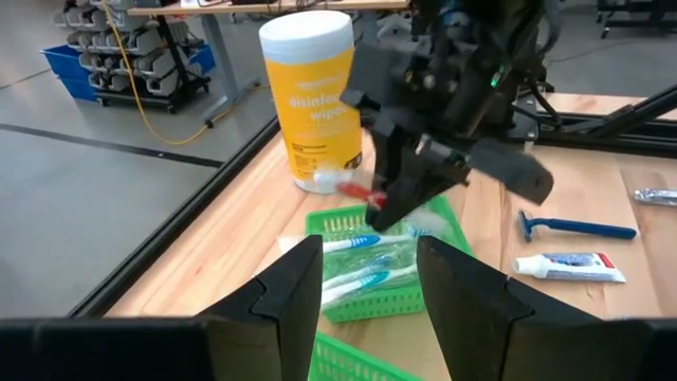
Would cropping away the left half of this picture keep the handle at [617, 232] in view?
Answer: Yes.
Sliding the handle straight sideways out of the frame, which way is the longer trip, right or left?
Answer: Left.
Which way should the gripper drift, right or left, to bump into the toothpaste tube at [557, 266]?
Answer: Right.
